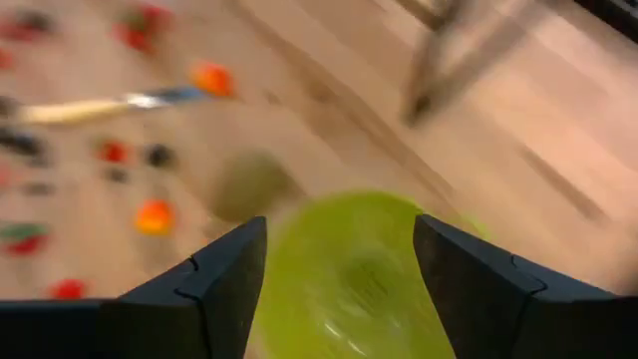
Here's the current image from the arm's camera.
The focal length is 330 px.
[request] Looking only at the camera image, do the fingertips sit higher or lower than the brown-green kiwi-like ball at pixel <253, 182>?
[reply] Lower
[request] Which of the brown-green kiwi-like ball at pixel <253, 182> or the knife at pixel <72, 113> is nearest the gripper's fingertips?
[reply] The brown-green kiwi-like ball
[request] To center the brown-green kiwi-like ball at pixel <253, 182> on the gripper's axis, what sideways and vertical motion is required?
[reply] Left by 7.3 cm / down by 6.1 cm
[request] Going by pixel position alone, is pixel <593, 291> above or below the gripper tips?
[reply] Below
